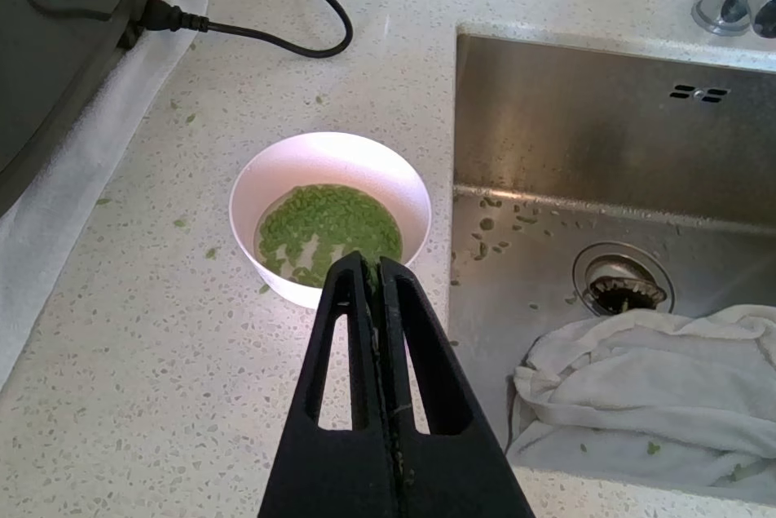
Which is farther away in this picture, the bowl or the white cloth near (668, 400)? the white cloth
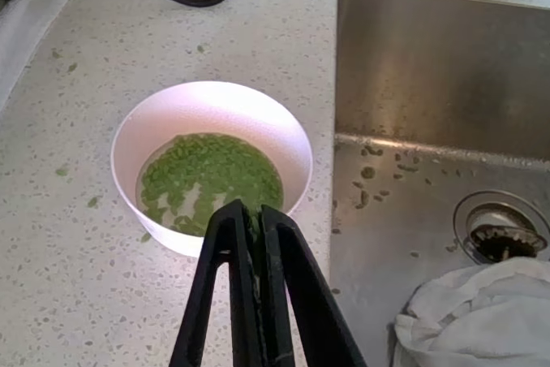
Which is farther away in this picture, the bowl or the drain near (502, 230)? the drain
